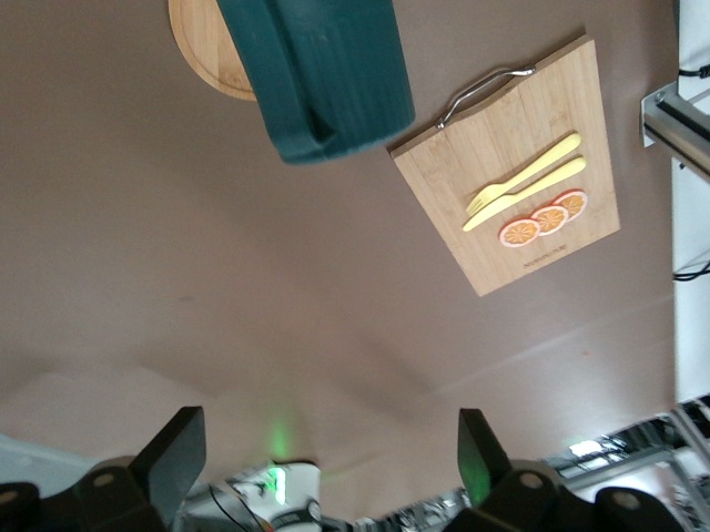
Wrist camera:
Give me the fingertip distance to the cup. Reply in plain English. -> The Euclidean distance from the gripper fingertips to the cup is 6 in.
